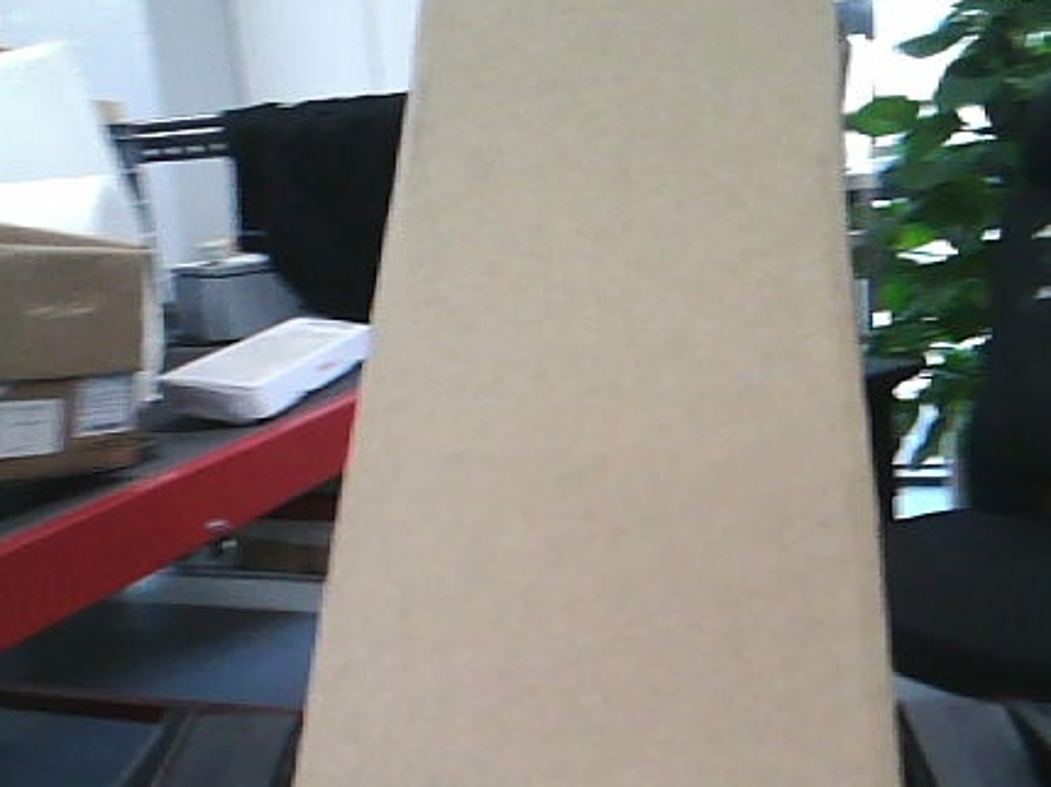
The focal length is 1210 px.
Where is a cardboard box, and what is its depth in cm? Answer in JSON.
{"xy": [607, 524], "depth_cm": 9.5}
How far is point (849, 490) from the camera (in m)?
0.10
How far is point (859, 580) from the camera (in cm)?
9.2
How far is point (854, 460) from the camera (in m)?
0.10
